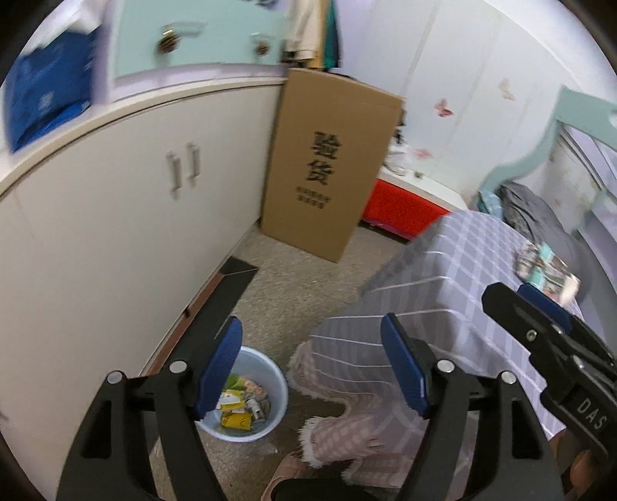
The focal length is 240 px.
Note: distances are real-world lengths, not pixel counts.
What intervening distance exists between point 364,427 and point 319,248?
0.987 m

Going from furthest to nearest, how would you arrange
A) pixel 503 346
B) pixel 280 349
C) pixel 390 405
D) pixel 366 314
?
1. pixel 280 349
2. pixel 366 314
3. pixel 390 405
4. pixel 503 346

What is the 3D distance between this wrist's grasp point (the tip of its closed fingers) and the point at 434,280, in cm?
16.2

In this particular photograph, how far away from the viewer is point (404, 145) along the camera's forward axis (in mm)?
1195

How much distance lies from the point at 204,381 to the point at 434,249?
0.269m

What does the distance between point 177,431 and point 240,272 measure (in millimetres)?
1026

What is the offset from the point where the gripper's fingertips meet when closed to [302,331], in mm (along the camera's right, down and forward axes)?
(-32, 254, 778)

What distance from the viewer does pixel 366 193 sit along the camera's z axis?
93.1 cm

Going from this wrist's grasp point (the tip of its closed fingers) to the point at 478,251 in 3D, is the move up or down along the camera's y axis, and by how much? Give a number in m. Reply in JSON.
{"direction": "up", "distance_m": 0.043}

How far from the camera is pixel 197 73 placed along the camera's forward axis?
45.0 cm

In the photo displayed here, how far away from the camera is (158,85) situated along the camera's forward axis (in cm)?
36.2

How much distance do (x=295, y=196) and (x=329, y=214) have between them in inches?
6.69

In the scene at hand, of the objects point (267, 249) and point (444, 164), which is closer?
point (267, 249)

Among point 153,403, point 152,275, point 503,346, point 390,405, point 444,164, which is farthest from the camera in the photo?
point 444,164

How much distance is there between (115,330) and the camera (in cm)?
41.9

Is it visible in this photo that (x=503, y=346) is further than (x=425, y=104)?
No

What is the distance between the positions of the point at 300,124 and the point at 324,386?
85.5 centimetres

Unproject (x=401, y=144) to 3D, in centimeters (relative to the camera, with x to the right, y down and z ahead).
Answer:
(52.4, -65.4, 118.9)

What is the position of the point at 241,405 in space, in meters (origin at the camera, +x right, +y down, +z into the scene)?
(-0.213, 0.458, 0.615)

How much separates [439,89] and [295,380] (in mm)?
1643

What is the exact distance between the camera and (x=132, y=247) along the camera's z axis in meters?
0.423

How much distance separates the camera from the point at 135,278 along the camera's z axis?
459 millimetres

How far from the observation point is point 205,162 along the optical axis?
1.865 ft

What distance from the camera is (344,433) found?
24.9 cm

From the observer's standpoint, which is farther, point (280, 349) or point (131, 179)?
point (280, 349)

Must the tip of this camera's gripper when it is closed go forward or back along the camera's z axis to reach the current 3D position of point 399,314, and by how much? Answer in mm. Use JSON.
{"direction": "forward", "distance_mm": 126}

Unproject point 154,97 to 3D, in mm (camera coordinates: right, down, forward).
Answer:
(-295, -303, 297)
